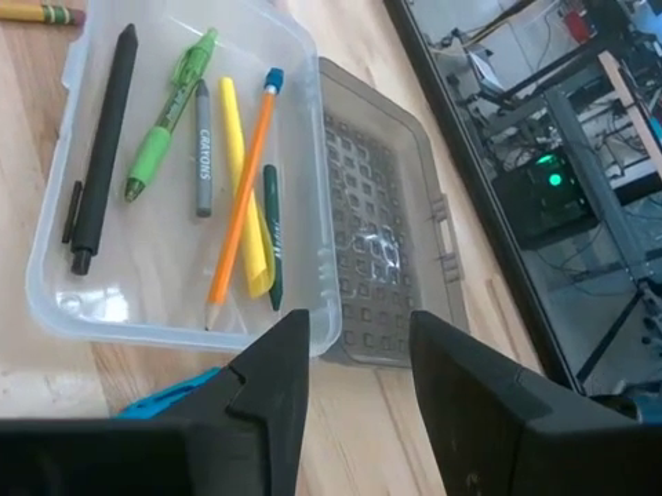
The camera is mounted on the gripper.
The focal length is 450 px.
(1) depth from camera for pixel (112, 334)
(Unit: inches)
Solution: 5.9in
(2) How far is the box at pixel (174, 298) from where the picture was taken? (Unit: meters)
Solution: 0.204m
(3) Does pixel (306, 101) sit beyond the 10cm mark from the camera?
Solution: yes
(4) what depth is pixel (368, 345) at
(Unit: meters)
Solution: 0.282m
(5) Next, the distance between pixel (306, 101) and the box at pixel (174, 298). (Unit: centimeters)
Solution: 15.2cm
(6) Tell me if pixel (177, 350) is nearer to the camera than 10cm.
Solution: no
